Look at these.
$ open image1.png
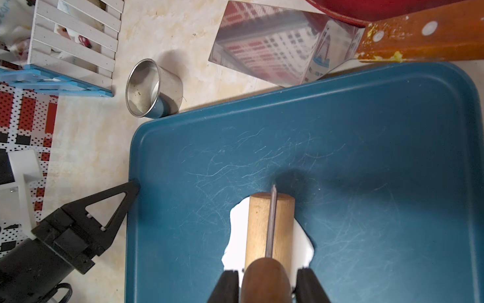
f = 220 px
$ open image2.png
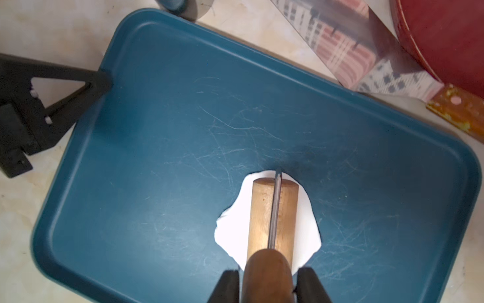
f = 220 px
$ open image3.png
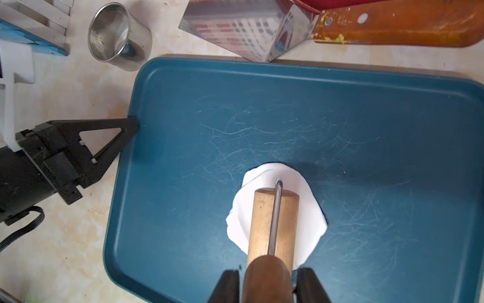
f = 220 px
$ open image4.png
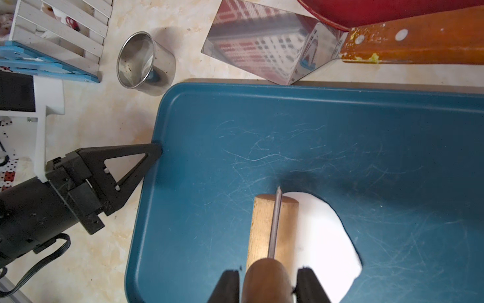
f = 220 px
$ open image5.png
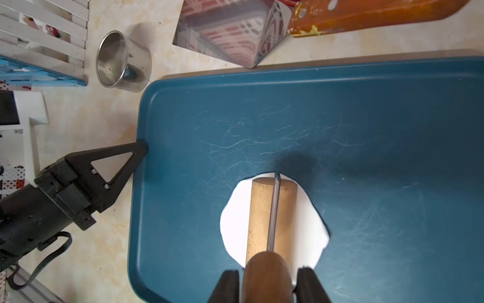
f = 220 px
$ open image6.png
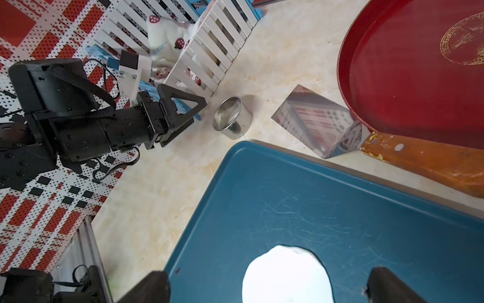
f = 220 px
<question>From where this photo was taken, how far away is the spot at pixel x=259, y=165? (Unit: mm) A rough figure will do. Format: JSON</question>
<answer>{"answer_mm": 347}</answer>
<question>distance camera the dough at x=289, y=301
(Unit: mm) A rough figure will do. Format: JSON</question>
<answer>{"answer_mm": 225}</answer>
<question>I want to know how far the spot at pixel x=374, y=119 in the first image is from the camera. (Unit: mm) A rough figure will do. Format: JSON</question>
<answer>{"answer_mm": 157}</answer>
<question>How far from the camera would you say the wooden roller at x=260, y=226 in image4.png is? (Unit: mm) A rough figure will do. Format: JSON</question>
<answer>{"answer_mm": 153}</answer>
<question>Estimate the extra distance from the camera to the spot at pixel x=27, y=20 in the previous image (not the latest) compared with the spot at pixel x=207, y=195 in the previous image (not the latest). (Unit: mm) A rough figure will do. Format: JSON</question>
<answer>{"answer_mm": 112}</answer>
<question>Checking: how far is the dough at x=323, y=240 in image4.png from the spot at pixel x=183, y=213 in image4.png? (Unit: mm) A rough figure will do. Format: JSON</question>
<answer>{"answer_mm": 157}</answer>
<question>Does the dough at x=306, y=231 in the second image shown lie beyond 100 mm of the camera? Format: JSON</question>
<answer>{"answer": true}</answer>
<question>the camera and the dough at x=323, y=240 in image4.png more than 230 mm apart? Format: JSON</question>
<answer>{"answer": false}</answer>
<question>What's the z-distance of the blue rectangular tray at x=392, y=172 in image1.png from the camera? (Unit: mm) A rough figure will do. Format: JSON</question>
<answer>{"answer_mm": 148}</answer>
